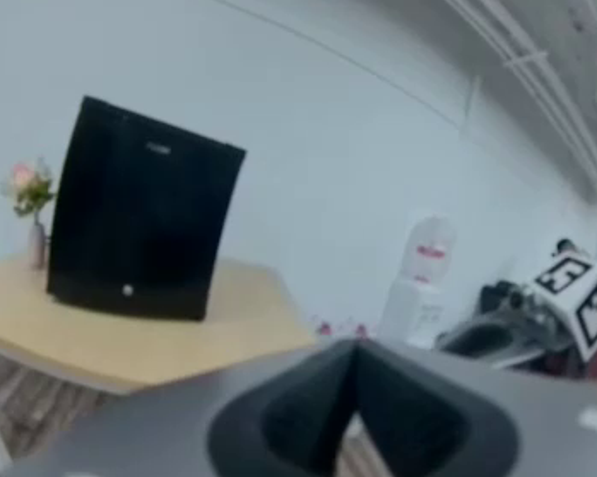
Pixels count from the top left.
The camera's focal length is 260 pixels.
distance from the surface at (243, 26) to the fridge near (141, 211): 1.302 meters
distance from the surface at (206, 161) to the surface at (291, 113): 0.942 meters
distance from the surface at (177, 17) to the surface at (349, 26): 1.061 meters
distance from the surface at (141, 308) to the surface at (537, 31): 3.436 meters
the fridge near (141, 211) distance from lens: 0.576 meters
relative depth the surface at (537, 31) wrt the surface at (206, 161): 0.706 meters
lens-to-surface at (177, 17) distance: 1.126 meters
